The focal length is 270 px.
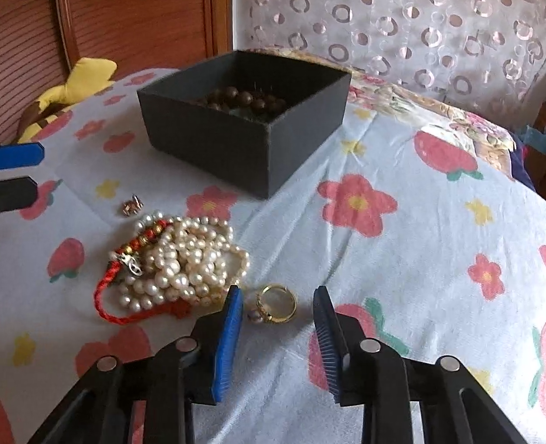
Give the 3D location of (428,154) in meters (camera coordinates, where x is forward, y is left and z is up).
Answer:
(0.221, -0.148, 0.065)

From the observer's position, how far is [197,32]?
38.68 inches

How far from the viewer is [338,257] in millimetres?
148

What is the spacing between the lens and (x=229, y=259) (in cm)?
14.3

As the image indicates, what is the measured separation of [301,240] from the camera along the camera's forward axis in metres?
0.156

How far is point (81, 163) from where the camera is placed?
0.209 metres

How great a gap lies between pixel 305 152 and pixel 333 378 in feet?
0.500

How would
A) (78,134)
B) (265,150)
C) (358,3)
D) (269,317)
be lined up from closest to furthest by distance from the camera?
(269,317)
(265,150)
(78,134)
(358,3)

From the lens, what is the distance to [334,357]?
0.075 meters

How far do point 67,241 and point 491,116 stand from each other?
2.241 m

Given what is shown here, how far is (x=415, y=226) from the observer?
164mm

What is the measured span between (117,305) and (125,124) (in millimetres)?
215

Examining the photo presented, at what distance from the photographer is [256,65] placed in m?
0.237

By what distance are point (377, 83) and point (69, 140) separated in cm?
121.4

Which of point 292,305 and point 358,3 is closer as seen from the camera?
point 292,305

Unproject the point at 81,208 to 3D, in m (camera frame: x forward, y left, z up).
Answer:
(0.171, 0.150, 0.012)

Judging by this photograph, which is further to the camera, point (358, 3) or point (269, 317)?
point (358, 3)

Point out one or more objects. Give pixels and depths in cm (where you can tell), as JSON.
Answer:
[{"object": "red cord", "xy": [98, 301]}, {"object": "gold ring", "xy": [277, 303]}, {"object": "bedspread", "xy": [432, 283], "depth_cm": 13.6}]
